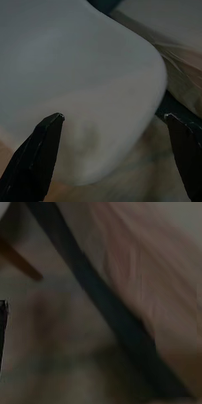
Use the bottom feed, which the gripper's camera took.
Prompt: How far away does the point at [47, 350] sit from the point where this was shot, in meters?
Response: 0.816m.

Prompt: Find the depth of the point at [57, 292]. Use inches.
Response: 32.7in.

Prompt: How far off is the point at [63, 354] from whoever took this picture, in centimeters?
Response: 81.5cm.

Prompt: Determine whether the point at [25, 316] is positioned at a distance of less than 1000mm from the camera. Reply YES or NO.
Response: YES.

